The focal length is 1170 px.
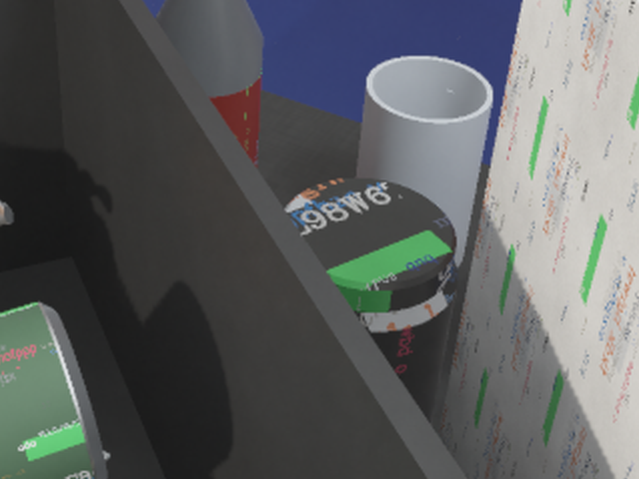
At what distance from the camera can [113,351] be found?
58.9 cm

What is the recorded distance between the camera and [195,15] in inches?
22.47

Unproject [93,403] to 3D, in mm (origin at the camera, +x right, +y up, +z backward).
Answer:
(-110, -79, -564)

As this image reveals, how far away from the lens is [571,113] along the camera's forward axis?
322mm

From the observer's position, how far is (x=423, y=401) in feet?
1.610

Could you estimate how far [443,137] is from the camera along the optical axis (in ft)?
1.952

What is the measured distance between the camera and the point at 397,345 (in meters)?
0.456

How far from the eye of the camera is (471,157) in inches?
24.19

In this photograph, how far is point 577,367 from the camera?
0.322m

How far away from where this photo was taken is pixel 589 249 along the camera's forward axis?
0.311 metres
